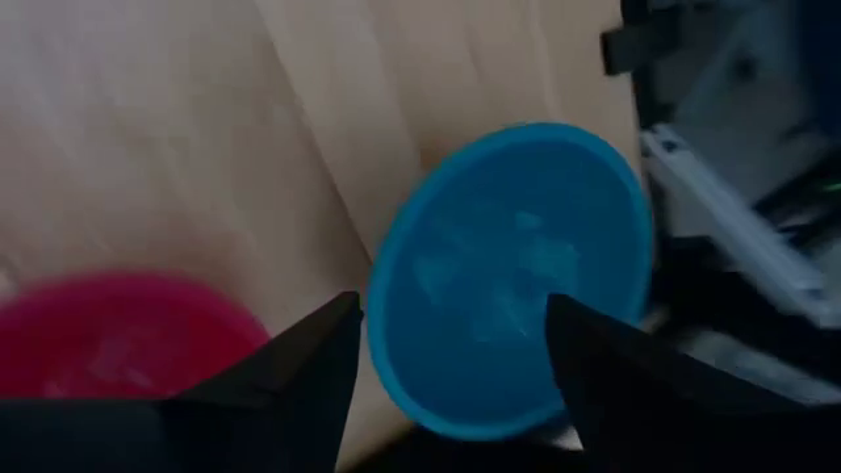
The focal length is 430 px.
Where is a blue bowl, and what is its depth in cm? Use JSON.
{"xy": [521, 225], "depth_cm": 23.5}
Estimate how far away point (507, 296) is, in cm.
24.8
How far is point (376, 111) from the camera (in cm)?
21.6
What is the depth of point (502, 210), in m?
0.227
